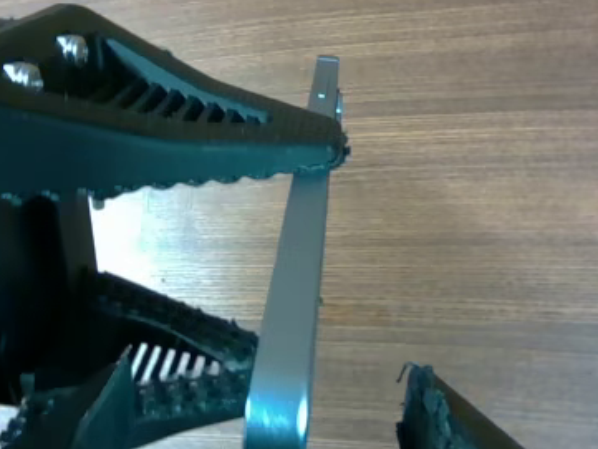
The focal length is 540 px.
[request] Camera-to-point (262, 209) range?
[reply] 16.3 in
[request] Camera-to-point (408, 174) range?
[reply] 16.0 in
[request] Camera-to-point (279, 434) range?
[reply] 2.8 in
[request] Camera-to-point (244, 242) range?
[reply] 16.1 in
